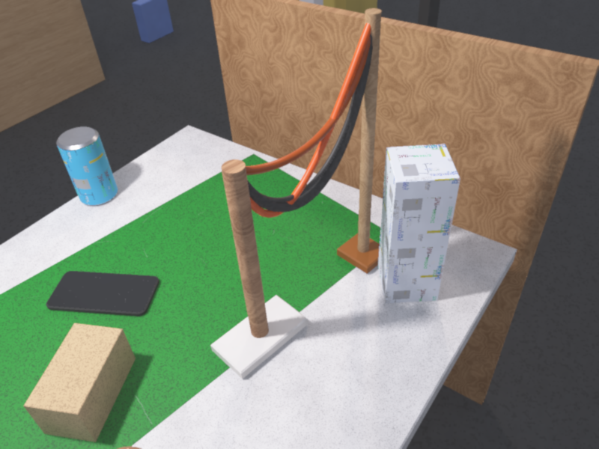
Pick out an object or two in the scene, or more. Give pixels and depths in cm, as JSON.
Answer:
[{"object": "can", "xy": [87, 165], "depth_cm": 85.8}]

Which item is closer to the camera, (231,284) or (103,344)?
(103,344)

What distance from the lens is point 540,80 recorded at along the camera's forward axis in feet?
2.480

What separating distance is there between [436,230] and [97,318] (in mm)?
467

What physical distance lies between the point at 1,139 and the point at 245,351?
7.000ft

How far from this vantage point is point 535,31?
288.4 centimetres

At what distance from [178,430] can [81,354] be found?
0.465ft

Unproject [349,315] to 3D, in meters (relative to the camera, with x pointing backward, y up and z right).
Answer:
(-0.709, -0.122, 0.067)

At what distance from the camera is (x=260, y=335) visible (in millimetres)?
667

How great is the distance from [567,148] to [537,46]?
89.78 inches

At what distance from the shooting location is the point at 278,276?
0.769 meters

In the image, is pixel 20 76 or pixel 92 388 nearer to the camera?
pixel 92 388

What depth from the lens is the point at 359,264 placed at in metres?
0.764

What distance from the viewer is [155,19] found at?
3.002 m

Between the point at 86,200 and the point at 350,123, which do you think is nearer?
the point at 350,123

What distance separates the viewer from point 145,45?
301.3cm

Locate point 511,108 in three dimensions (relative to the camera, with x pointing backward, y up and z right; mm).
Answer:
(-806, 177, 322)

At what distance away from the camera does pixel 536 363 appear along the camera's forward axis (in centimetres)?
135.1
